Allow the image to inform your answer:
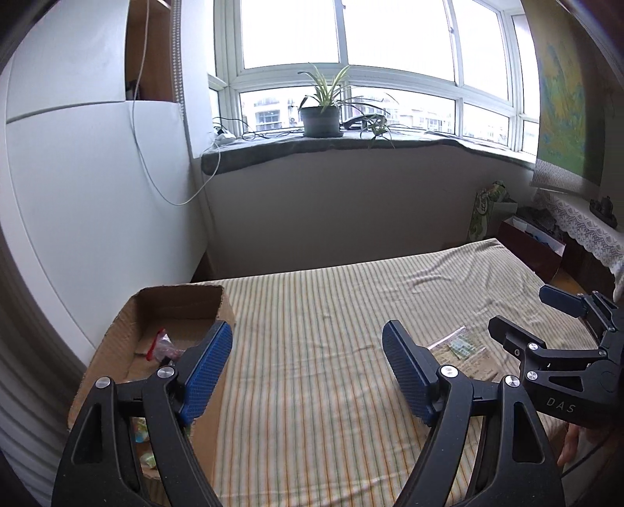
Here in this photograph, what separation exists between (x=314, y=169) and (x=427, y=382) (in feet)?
2.43

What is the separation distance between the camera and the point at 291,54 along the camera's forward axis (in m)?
1.05

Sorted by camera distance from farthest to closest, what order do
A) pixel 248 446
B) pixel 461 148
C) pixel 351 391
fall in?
pixel 461 148, pixel 351 391, pixel 248 446

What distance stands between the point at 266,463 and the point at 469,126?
2.12m

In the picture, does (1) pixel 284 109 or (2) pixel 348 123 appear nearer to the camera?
(2) pixel 348 123

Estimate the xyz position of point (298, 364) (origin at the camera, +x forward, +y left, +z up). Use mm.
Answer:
(272, 11, -127)

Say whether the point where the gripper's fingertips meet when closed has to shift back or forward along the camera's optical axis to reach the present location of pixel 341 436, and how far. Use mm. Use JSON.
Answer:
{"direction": "forward", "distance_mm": 60}

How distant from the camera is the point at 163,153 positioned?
19.63 inches

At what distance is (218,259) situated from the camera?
88.3cm

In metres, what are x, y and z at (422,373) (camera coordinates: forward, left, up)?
(0.071, -0.041, -0.040)

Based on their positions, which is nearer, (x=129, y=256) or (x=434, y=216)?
(x=129, y=256)

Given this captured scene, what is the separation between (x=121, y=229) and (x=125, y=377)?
26.6cm

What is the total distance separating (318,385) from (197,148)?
31.37 inches

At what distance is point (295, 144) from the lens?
0.69 m

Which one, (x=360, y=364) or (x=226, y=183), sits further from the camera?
(x=226, y=183)

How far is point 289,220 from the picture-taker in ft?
2.66

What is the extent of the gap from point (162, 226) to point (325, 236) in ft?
1.79

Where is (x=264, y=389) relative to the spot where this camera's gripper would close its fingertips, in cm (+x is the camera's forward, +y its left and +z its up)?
(11.3, 4.9, -11.3)

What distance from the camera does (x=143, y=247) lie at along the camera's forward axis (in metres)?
0.42

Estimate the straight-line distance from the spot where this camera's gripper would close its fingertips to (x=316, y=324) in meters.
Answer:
0.20

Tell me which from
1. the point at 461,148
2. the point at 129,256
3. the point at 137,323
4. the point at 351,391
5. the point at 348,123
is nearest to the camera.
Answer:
the point at 351,391

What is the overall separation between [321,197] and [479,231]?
2.324 ft

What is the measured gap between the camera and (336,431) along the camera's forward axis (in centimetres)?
19.6

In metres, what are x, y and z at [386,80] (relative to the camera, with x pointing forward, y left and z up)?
(1.161, -0.502, 1.143)

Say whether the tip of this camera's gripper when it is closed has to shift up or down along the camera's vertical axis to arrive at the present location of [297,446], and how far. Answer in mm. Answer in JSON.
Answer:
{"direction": "down", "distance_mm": 148}

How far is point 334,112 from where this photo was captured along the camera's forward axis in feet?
2.32

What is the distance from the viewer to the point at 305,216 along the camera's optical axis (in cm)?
80.8
